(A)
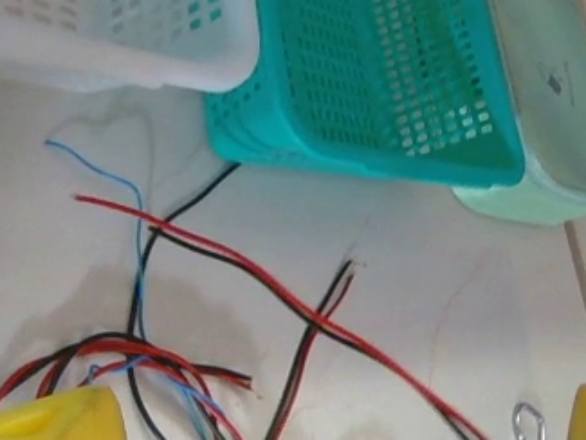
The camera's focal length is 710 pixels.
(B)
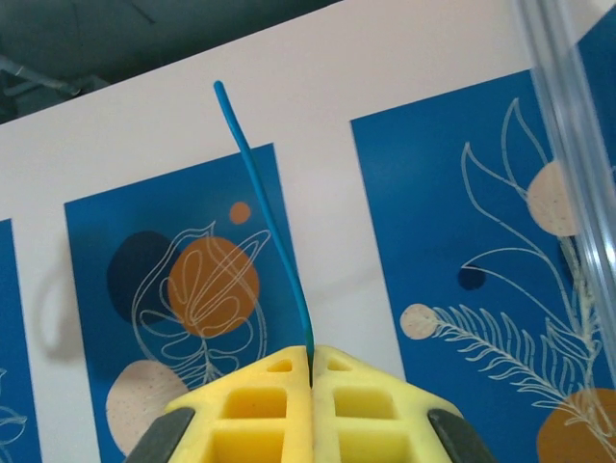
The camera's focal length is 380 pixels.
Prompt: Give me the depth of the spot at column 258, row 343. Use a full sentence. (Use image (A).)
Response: In camera coordinates, the spot at column 258, row 343 has a depth of 17.7 inches.

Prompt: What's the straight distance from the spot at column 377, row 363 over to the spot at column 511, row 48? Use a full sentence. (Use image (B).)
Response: The segment joining the spot at column 377, row 363 and the spot at column 511, row 48 has a length of 18.8 inches.

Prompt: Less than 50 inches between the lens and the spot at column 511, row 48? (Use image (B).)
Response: Yes

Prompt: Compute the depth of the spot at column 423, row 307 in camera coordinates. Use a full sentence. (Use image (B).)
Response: Along the camera's viewing axis, the spot at column 423, row 307 is 20.9 inches out.

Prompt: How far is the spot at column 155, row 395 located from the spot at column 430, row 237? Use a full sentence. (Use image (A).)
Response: A string stretched from the spot at column 155, row 395 to the spot at column 430, row 237 would measure 11.8 inches.

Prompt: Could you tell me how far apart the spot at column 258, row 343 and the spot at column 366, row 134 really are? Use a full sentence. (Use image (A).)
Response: A string stretched from the spot at column 258, row 343 to the spot at column 366, row 134 would measure 8.5 inches.

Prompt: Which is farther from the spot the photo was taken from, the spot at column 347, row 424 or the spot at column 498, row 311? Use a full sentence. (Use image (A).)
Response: Of the spot at column 347, row 424 and the spot at column 498, row 311, the more distant from the viewpoint is the spot at column 498, row 311.

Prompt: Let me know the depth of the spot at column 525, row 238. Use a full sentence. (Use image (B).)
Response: Measured from the camera, the spot at column 525, row 238 is 19.8 inches away.

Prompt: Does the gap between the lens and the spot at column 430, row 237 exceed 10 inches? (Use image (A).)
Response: Yes

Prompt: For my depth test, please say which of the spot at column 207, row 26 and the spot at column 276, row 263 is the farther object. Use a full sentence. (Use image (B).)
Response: Depth comparison of the spot at column 207, row 26 and the spot at column 276, row 263: the farther is the spot at column 207, row 26.

